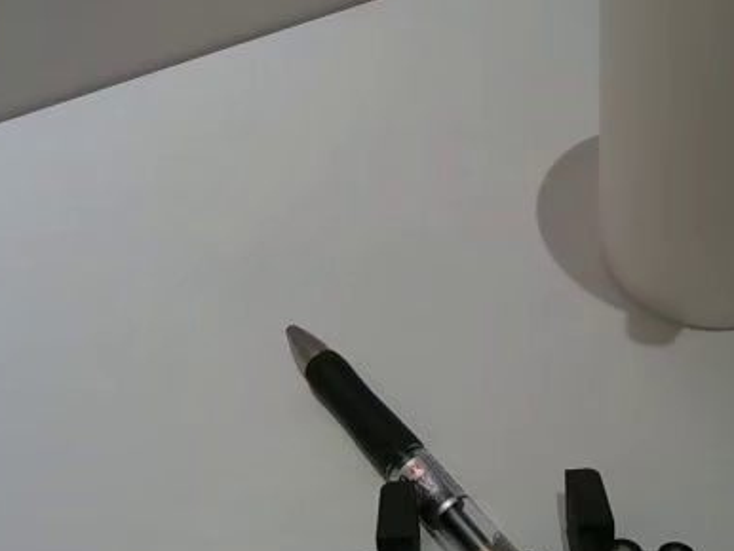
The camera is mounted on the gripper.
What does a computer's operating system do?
It manages the computer's hardware and lets other programs run on it.
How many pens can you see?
There is one pen.
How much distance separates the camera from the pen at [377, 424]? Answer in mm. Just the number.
186
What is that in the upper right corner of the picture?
It's a smooth, pale, rounded object that looks like a cup or similar container, partly cut off by the edge.
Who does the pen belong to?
I can't tell from the photo who owns it.
